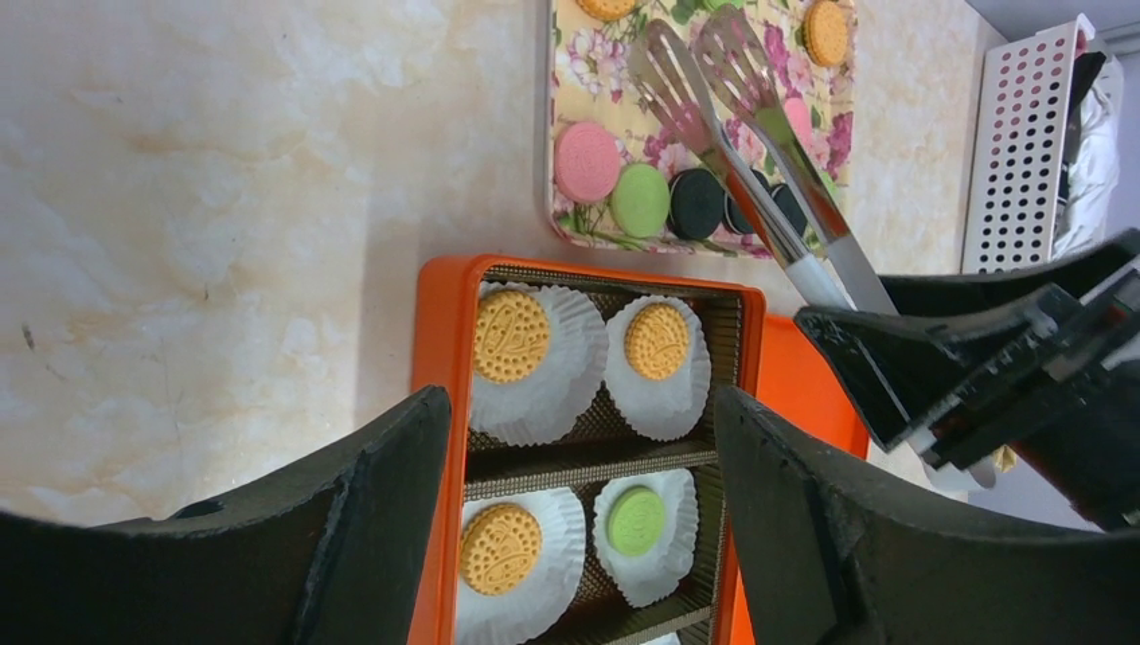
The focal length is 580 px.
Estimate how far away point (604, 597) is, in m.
0.356
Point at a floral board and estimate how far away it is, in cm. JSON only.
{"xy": [592, 86], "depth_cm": 33.5}
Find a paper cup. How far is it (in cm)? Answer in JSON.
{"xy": [504, 618], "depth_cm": 31.8}
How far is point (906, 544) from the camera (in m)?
0.062
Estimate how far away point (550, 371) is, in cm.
32.8
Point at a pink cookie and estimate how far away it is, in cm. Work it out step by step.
Position in the image: (588, 161)
Edge pixels: (587, 122), (587, 203)
Size in pixels = 203 - 122 = 81 px
Actual size ~ 4.5 cm
Depth = focal length * actual size / size in pixels = 580 * 4.5 / 81 = 32.2 cm
